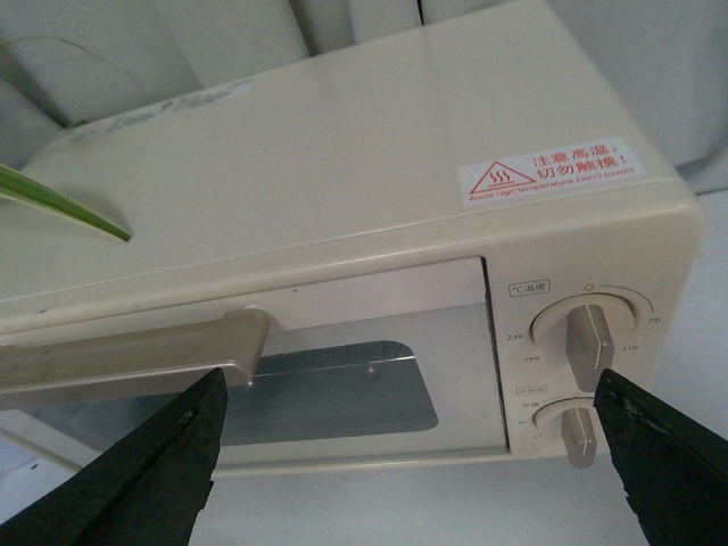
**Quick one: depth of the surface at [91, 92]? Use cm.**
33.2 cm

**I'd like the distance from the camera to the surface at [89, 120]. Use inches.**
13.7 in

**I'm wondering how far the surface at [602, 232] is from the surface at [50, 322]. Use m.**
0.208 m

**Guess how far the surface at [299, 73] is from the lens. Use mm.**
287 mm

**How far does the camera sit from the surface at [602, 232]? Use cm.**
13.5 cm

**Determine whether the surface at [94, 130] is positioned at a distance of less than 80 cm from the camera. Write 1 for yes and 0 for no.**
1

